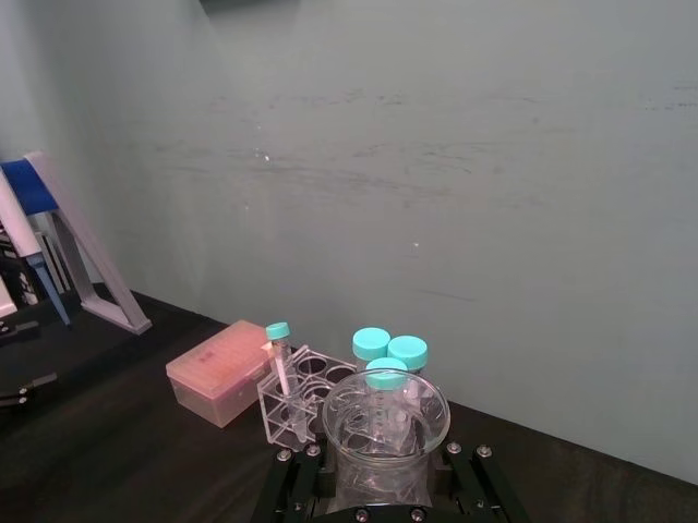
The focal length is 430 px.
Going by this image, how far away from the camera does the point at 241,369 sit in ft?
1.559

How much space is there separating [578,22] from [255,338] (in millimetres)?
545

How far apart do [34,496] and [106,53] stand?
979mm

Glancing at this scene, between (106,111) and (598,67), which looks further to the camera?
(106,111)

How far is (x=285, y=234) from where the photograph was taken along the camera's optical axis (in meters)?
0.922

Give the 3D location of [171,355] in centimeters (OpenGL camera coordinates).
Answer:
(-24.5, -13.0, -59.4)

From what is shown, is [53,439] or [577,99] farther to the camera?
[577,99]

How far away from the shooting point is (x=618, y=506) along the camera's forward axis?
350 millimetres

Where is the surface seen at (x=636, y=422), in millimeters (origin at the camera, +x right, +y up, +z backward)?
(450, -251, -665)

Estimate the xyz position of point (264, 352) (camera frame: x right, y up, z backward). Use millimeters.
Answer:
(-98, -106, -501)

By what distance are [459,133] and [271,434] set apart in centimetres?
48.5

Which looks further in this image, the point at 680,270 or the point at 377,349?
the point at 680,270

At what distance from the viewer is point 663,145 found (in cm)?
51.2

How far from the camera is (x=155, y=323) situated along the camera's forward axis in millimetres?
678

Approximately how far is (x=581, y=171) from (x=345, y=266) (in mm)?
453

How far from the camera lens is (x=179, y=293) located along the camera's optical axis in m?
1.260

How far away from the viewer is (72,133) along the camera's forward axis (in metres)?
1.237

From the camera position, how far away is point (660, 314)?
23.08 inches

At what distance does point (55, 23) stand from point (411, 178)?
1.025 metres

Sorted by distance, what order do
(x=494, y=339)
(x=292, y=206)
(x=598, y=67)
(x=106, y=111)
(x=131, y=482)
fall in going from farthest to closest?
(x=106, y=111) → (x=292, y=206) → (x=494, y=339) → (x=598, y=67) → (x=131, y=482)

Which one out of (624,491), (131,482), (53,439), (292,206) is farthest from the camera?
(292,206)

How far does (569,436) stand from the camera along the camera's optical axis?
738 mm

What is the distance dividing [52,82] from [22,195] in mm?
877
